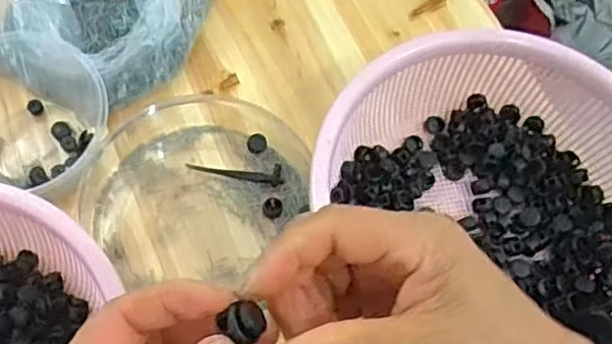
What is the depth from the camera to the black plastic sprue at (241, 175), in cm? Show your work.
Opposite edges: (186, 167), (282, 166)
Real size across the view ≈ 8.5 cm
Size in the image = √((282 - 186)² + (167 - 166)²) = 96 px
Focal length ≈ 660 px
Depth = focal length × real size / size in the image = 660 × 8.5 / 96 = 58.4 cm
